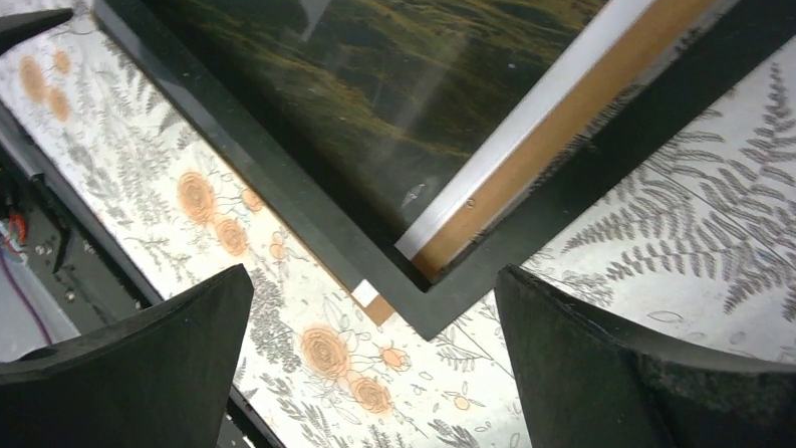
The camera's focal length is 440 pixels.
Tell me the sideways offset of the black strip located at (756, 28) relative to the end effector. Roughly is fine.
5 in right
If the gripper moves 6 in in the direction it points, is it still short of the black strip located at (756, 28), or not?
no
